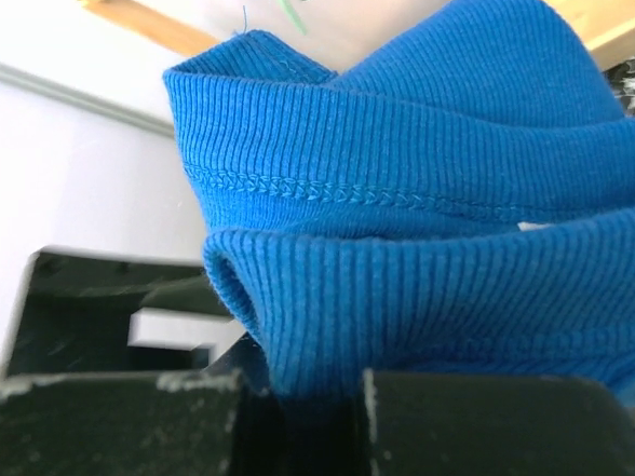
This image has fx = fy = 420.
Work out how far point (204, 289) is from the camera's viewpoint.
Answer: Seen from the camera, point (204, 289) lies at a depth of 19 cm.
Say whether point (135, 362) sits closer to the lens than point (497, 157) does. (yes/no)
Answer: no
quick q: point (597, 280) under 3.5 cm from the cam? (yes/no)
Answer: no
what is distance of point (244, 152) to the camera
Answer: The distance from the camera to point (244, 152) comes out to 9 cm.
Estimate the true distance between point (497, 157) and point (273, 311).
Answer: Point (497, 157) and point (273, 311) are 6 cm apart.
